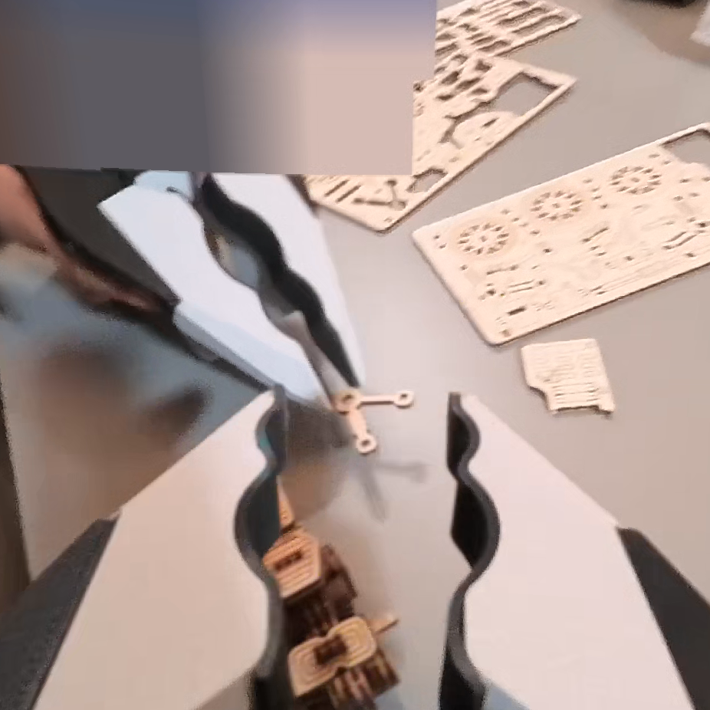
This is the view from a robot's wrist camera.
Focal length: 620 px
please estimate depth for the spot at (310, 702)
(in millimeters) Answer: That's 164 millimeters.
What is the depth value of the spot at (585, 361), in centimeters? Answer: Roughly 24.2 centimeters from the viewpoint.
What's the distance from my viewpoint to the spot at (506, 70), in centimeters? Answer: Looks like 41.4 centimeters.
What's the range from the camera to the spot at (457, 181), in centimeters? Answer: That's 34.8 centimeters.
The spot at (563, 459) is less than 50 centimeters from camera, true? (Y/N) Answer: Y
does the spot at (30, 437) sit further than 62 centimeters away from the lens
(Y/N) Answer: N
